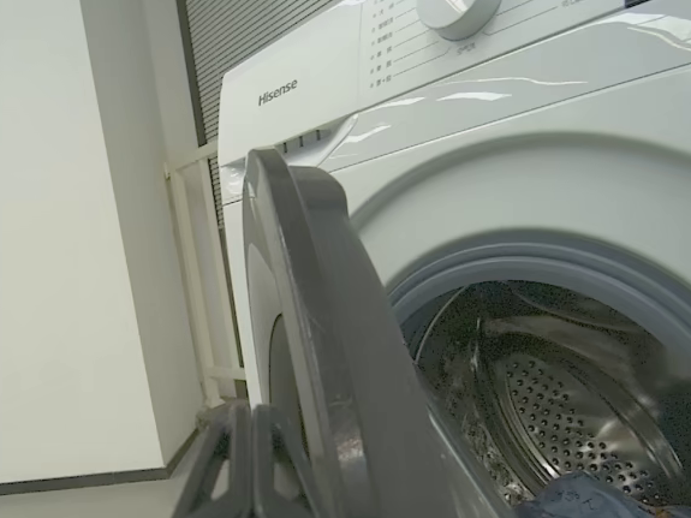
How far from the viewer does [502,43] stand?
0.348m

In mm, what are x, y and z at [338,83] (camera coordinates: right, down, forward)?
(-7, -116, 413)

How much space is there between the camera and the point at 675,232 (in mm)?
321

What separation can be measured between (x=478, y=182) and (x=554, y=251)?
60mm

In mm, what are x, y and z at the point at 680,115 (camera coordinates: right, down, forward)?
(147, -62, 298)

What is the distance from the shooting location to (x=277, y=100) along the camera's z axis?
17.52 inches

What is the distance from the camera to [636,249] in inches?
13.38

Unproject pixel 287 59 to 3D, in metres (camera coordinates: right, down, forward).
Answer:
(-0.043, -0.143, 0.440)

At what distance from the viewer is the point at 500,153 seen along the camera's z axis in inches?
14.35

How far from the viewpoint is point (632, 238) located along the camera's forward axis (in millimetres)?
339

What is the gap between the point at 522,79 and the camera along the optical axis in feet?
1.129

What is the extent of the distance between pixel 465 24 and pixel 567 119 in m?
0.076

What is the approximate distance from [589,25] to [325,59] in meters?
0.165

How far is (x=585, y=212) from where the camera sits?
0.350 meters

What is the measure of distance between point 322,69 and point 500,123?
0.131 metres

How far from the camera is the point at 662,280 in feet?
1.101
